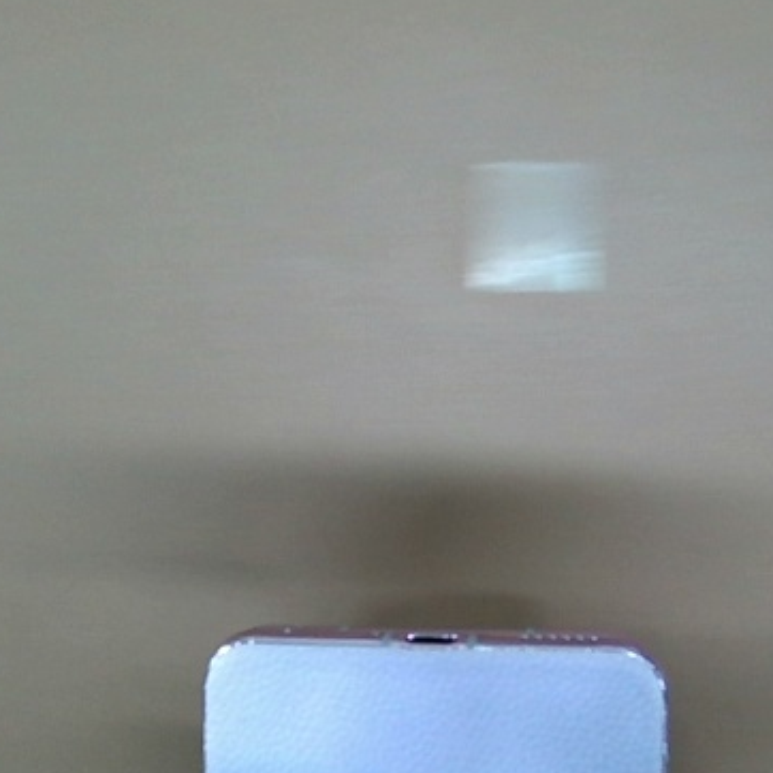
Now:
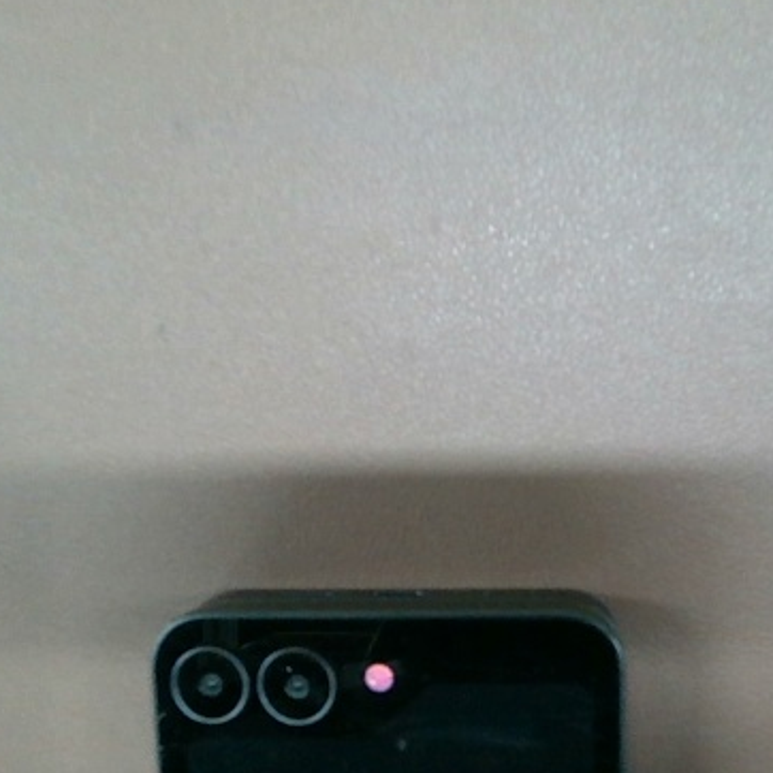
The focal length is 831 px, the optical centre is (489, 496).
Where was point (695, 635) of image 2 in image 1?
out of view
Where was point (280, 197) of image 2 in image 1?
out of view
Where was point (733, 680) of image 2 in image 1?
out of view
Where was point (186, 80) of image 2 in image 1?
out of view
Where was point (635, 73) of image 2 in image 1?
out of view
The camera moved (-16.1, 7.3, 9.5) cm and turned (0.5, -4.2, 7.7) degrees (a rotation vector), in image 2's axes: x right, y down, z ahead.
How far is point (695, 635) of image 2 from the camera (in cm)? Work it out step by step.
Same point in image 1: out of view, so can't triangulate
Depth: about 13.3 cm
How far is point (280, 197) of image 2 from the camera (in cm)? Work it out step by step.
Same point in image 1: out of view, so can't triangulate
Depth: about 12.8 cm
